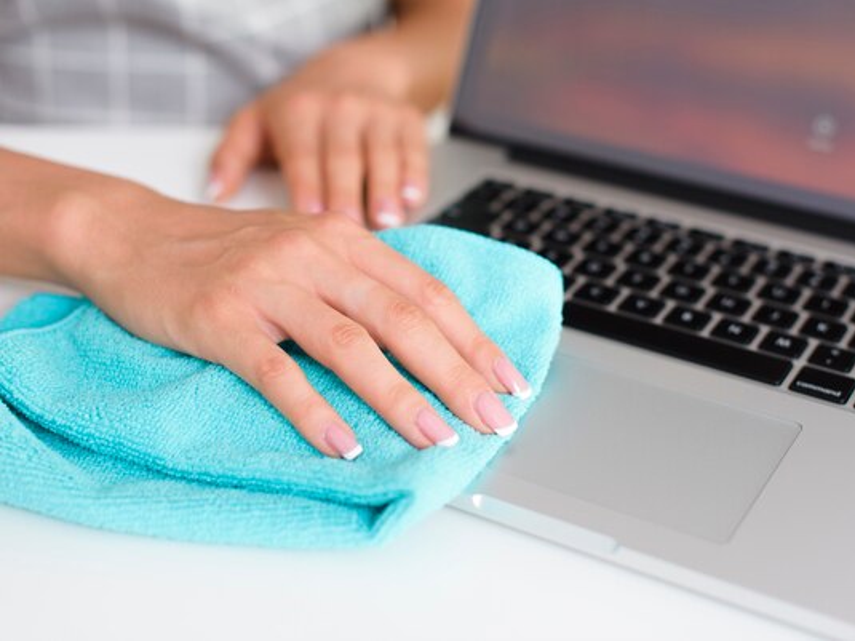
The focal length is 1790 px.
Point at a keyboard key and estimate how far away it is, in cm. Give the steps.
Position in the image: (678, 344)
Edges: (563, 312), (787, 374)
Size in pixels = sqrt((787 - 563)^2 + (374 - 312)^2) = 232 px
Real size: about 7.2 cm
Distance from the camera = focal length * real size / size in pixels = 1790 * 7.2 / 232 = 55.6 cm
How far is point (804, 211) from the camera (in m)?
0.630
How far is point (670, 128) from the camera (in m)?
0.650
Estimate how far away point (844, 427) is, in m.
0.522
